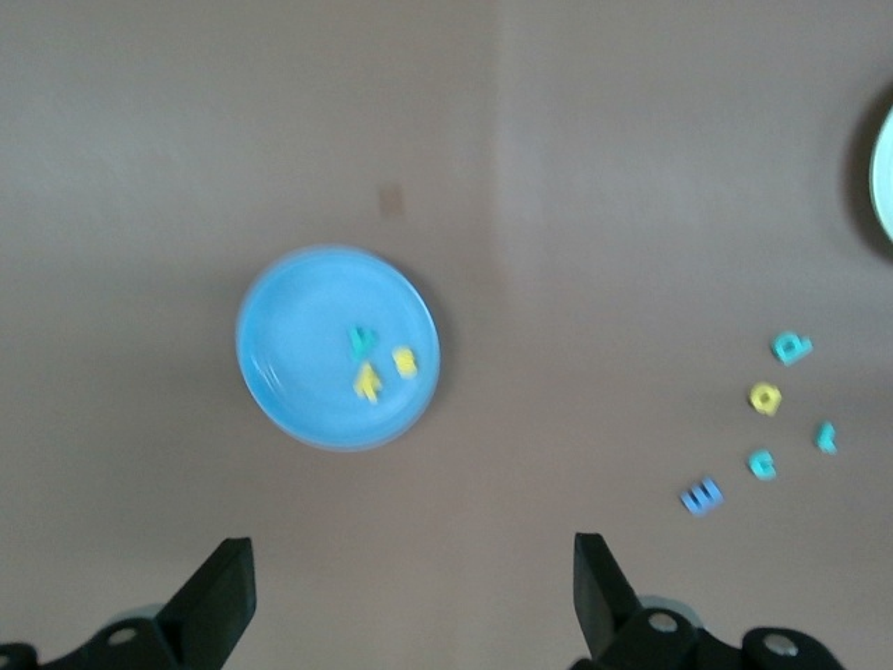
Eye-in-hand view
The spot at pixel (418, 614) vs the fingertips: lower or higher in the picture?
lower
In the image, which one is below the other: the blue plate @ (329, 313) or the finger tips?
the finger tips
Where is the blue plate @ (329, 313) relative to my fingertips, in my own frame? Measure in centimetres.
left 11.1 centimetres, then up 5.7 centimetres, then forward 38.1 centimetres
